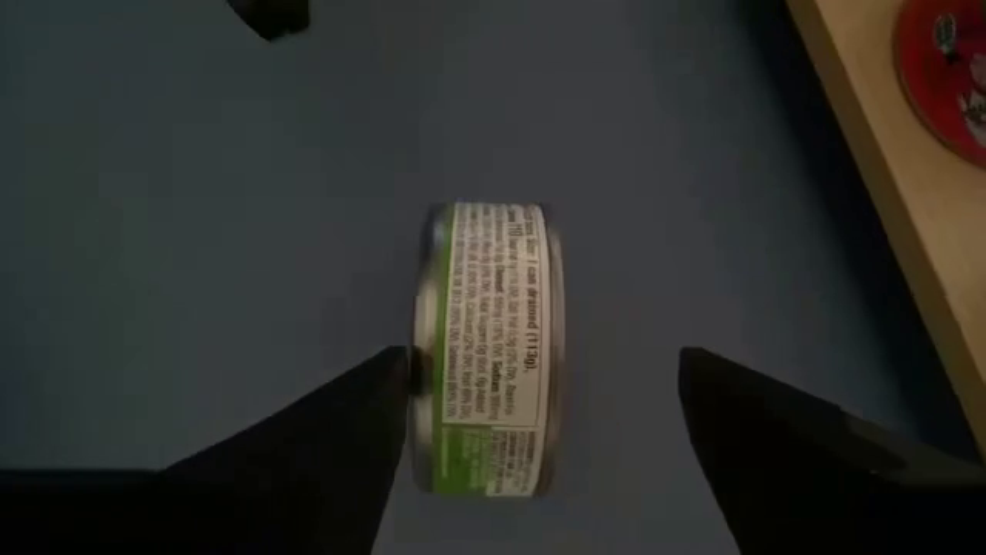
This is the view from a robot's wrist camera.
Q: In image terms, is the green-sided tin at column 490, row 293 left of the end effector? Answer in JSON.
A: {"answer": true}
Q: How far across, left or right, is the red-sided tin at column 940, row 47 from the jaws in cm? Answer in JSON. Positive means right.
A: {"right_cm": 13.2}
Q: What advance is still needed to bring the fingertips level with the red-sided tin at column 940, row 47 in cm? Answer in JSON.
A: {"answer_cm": 8.1}
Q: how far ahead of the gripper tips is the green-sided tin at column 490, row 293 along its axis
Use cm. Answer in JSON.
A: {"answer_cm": 1.0}
